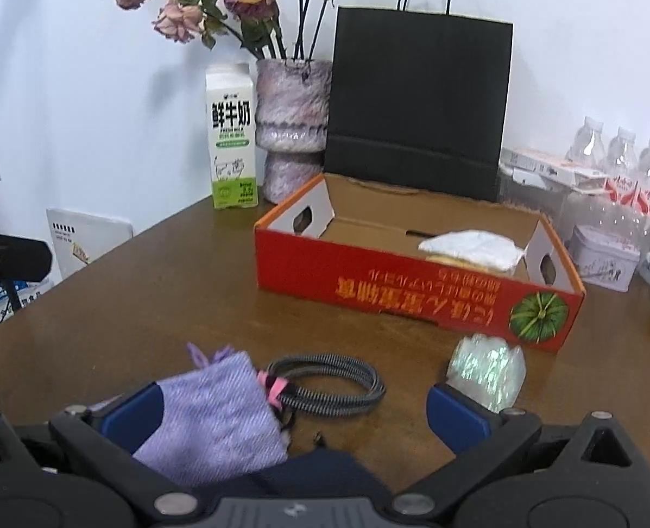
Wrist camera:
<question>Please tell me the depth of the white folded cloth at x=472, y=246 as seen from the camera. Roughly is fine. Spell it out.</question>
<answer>Sixteen inches</answer>
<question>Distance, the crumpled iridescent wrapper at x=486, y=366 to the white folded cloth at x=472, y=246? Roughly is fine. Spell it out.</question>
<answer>Seven inches</answer>
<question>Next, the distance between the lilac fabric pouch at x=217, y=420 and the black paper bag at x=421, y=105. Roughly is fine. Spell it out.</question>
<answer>Nineteen inches</answer>
